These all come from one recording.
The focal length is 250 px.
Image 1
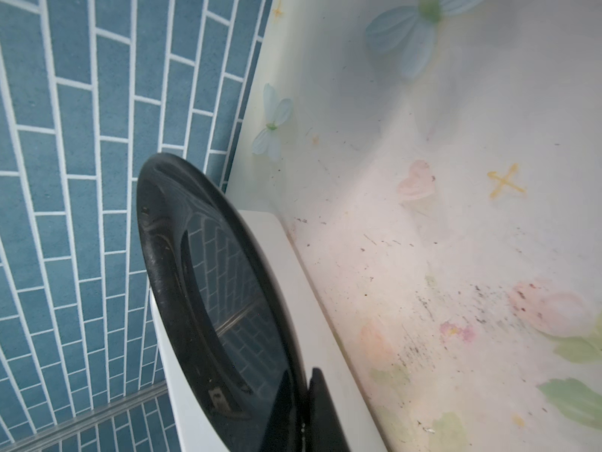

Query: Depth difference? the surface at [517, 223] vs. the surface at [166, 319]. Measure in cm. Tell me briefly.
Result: Approximately 3 cm.
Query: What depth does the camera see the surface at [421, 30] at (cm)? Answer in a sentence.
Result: I'd estimate 24 cm.
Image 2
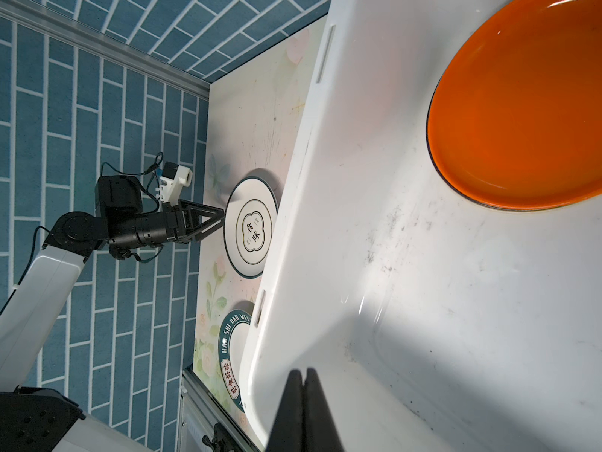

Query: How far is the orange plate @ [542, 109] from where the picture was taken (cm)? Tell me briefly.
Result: Approximately 20 cm.
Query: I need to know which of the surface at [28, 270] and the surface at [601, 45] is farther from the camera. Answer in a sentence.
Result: The surface at [28, 270] lies farther out.
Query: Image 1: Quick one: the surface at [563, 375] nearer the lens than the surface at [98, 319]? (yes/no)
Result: yes
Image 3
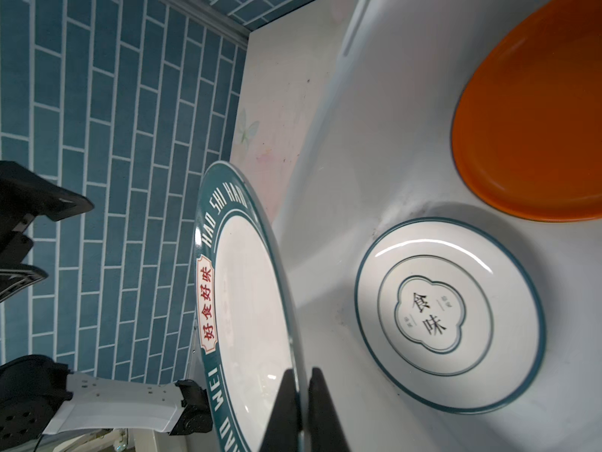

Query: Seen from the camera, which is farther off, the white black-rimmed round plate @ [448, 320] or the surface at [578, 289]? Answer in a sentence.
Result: The white black-rimmed round plate @ [448, 320] lies farther out.
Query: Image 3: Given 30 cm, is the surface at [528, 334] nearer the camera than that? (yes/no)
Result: yes
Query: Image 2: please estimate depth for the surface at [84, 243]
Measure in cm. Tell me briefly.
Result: Depth: 40 cm.
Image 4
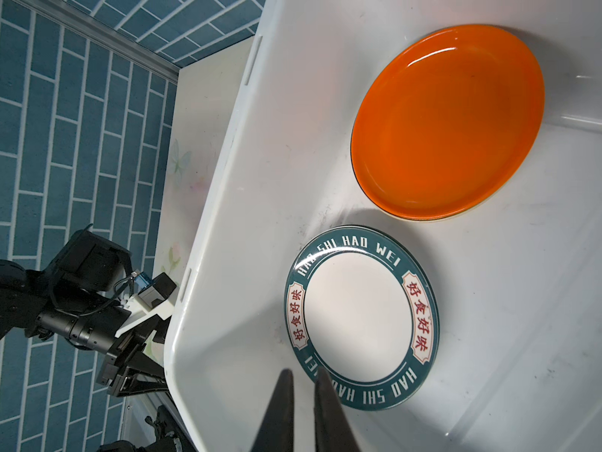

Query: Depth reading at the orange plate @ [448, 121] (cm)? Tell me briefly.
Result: Roughly 23 cm from the viewpoint.
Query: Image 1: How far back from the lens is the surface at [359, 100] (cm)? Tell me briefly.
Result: 29 cm from the camera.
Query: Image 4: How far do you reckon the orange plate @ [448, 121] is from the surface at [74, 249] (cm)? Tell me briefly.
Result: Close to 44 cm.
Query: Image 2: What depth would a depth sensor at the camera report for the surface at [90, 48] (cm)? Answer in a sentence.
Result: Its depth is about 51 cm.
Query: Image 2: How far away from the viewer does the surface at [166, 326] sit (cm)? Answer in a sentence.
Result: I'd say 67 cm.
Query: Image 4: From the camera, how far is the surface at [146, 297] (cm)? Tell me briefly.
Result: 31 cm, roughly.
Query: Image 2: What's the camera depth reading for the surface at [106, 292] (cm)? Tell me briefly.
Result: Around 57 cm.
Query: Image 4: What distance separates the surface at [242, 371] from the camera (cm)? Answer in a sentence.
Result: The depth is 29 cm.
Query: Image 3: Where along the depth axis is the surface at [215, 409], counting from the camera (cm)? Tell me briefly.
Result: Somewhere near 18 cm.
